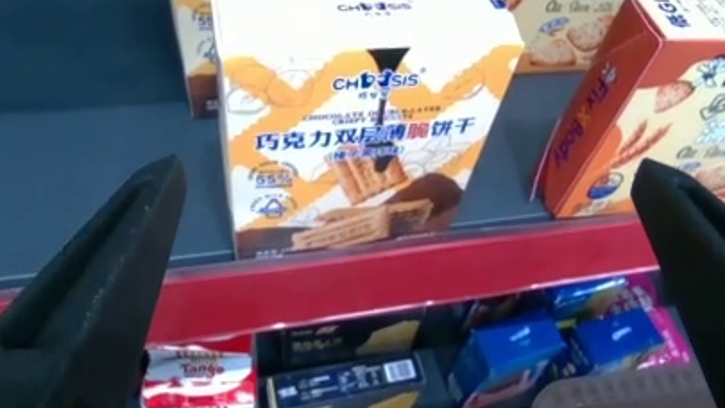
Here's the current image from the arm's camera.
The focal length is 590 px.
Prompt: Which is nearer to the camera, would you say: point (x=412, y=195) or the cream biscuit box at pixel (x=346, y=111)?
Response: the cream biscuit box at pixel (x=346, y=111)

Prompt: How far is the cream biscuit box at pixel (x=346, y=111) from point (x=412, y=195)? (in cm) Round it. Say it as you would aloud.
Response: seven centimetres

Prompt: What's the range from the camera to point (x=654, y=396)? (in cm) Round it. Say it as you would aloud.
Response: thirty-seven centimetres

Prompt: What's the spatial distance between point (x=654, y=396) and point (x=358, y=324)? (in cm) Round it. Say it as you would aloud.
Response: thirty-five centimetres

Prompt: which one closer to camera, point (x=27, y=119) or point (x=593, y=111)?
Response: point (x=593, y=111)

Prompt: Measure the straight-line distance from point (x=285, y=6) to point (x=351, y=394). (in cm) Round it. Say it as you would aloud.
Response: forty-six centimetres

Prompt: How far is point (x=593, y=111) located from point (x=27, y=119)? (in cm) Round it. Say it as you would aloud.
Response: thirty-three centimetres

